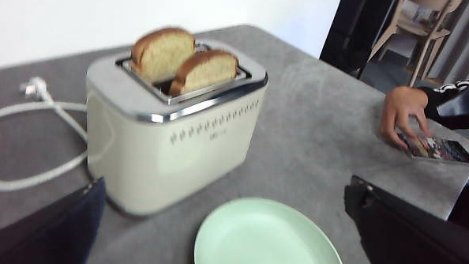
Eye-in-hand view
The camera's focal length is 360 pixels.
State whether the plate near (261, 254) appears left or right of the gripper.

right

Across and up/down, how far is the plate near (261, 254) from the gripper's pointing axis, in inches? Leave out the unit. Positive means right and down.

1.8, 10.8

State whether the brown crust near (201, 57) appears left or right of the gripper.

left

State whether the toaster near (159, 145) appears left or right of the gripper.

left

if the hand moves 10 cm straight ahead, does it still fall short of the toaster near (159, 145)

yes

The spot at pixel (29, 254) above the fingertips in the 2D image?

no

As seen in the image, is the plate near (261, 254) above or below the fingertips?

below

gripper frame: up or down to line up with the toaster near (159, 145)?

down

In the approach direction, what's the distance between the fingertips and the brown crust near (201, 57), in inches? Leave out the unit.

12.9

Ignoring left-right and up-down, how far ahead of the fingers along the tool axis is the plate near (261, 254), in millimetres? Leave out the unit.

277

